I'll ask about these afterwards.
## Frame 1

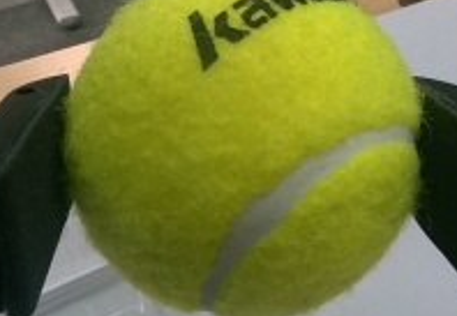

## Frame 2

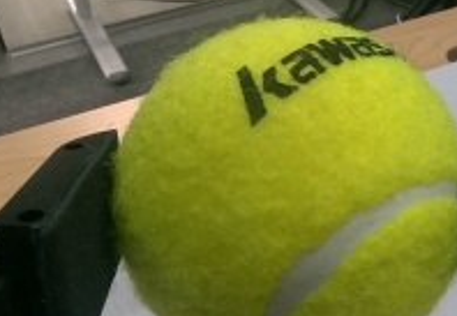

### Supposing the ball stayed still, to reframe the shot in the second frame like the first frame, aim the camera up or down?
Down.

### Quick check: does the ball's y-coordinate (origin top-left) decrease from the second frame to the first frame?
Yes.

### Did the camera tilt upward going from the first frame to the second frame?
Yes.

